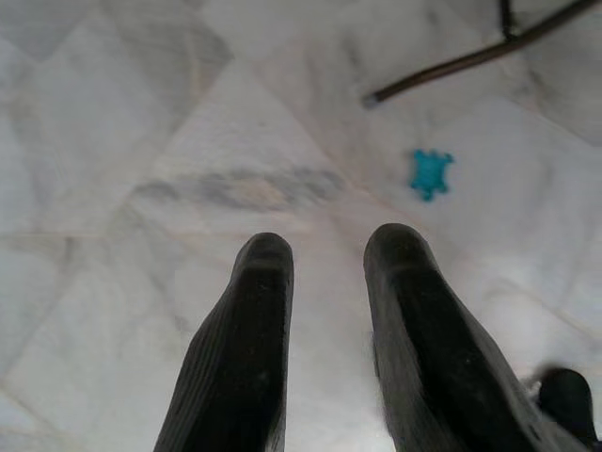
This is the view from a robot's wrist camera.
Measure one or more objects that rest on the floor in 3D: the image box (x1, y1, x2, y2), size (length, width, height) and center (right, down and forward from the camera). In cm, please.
1. teal turtle toy: [410, 149, 454, 202]; [8.7, 6.2, 2.0]; [21.9, -8.3, 63.7] cm

